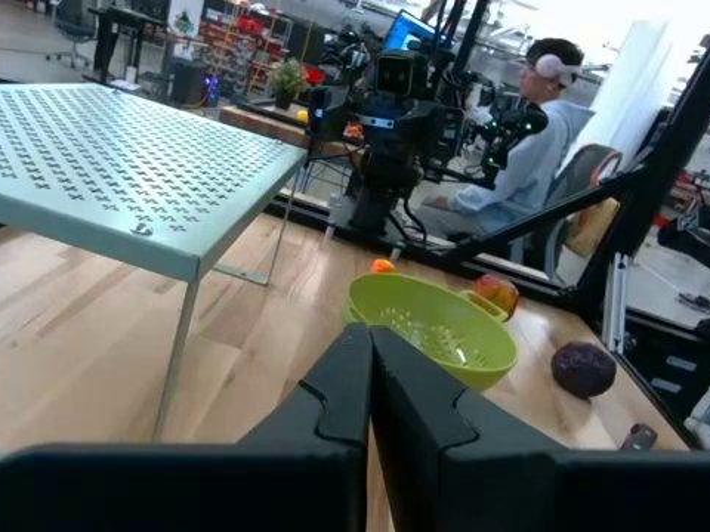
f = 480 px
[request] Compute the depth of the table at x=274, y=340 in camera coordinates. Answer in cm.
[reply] 42.9 centimeters, roughly.
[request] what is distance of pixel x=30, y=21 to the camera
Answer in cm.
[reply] Pixel x=30, y=21 sits about 354.0 centimeters away.
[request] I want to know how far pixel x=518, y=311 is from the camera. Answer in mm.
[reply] The camera is 711 millimeters from pixel x=518, y=311.
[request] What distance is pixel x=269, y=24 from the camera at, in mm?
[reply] About 2984 millimeters.
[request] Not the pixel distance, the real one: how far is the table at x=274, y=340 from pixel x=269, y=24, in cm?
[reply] About 304.3 centimeters.
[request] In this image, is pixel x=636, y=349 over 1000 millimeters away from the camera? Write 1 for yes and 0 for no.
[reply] 0
